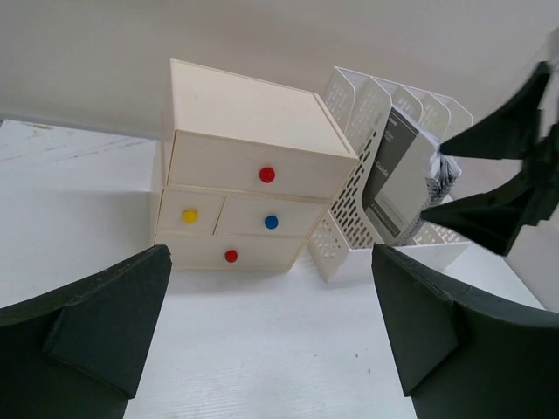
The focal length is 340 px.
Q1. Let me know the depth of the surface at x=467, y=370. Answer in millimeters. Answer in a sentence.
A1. The distance from the camera to the surface at x=467, y=370 is 73 millimeters.

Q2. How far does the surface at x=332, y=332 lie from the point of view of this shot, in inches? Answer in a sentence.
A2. From the lens, the surface at x=332, y=332 is about 20.8 inches away.

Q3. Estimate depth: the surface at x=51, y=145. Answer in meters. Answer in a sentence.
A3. Along the camera's viewing axis, the surface at x=51, y=145 is 0.592 meters out.

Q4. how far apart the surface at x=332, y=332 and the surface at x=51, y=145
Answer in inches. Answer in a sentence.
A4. As the crow flies, the surface at x=332, y=332 to the surface at x=51, y=145 is 22.6 inches.

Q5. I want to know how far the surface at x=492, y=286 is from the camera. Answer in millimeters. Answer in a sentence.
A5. Along the camera's viewing axis, the surface at x=492, y=286 is 771 millimeters out.

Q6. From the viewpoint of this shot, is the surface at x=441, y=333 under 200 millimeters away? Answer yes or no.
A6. yes

